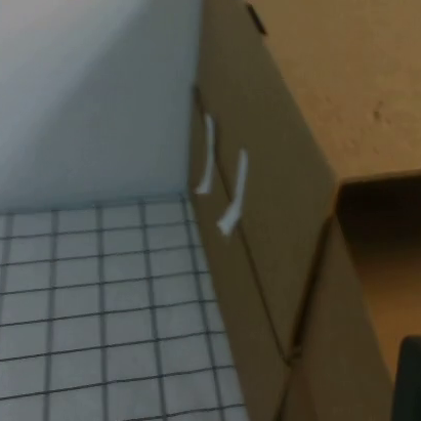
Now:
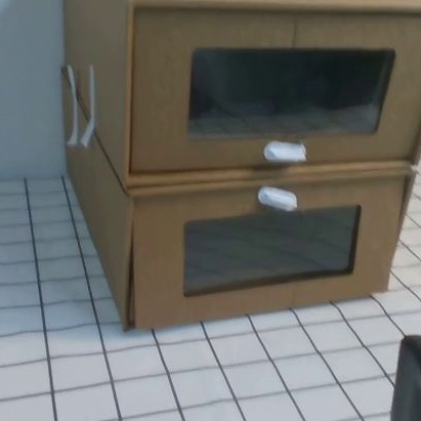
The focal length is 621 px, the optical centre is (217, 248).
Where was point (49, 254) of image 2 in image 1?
[170, 330]
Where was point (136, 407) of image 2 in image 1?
out of view
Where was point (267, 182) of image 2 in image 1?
out of view
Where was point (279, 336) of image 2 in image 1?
out of view
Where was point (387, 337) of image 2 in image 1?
out of view
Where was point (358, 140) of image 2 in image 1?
out of view
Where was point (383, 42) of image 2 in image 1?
out of view
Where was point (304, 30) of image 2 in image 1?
out of view
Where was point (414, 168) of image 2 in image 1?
out of view
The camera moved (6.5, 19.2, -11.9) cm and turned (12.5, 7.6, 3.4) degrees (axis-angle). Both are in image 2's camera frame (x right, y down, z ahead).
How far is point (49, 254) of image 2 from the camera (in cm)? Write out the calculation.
Same point in image 1: (170, 330)
Lens distortion: small
Corrected for the turn = (170, 330) rotated by (-12.5, -7.6, -3.4) degrees = (90, 483)
Shift in y = 483 − 254 = 229 px
Pixels from centre = 483 − 248 = 235 px
Depth = (focal length × move down − pixels from centre × move ahead) / shift = (621 × 19.2 − 235 × (-11.9)) / 229 = (11923.2 − (-2796.5)) / 229 = 14719.7 / 229 = 64.3 cm
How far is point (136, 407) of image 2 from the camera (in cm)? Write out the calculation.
Same point in image 1: out of view, so can't triangulate
Estimated depth ≈ 47.9 cm
